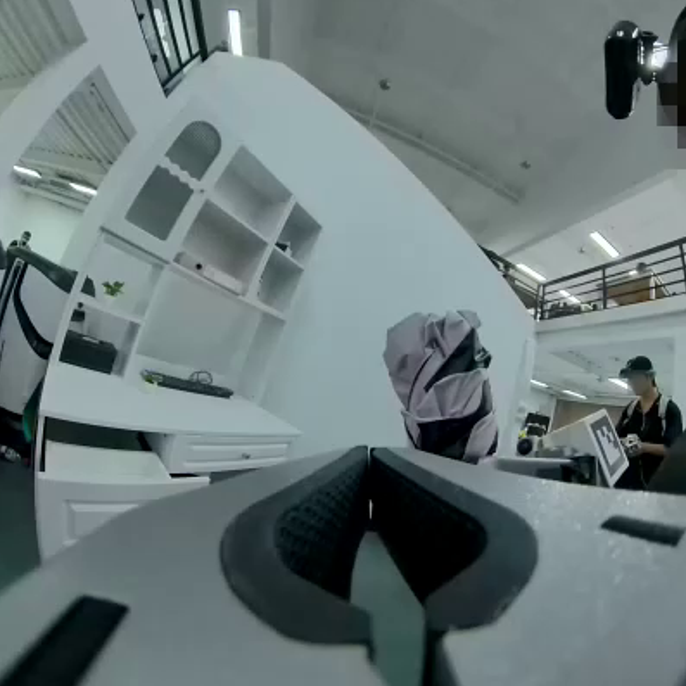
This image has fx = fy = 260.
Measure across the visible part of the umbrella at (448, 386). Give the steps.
True span ≈ 7.2 cm
Edges: (394, 392), (489, 383)
Span in pixels = sqrt((489 - 394)^2 + (392 - 383)^2) = 95 px
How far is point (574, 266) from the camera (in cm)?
548.3
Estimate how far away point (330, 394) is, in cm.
145.6
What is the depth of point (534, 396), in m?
5.525
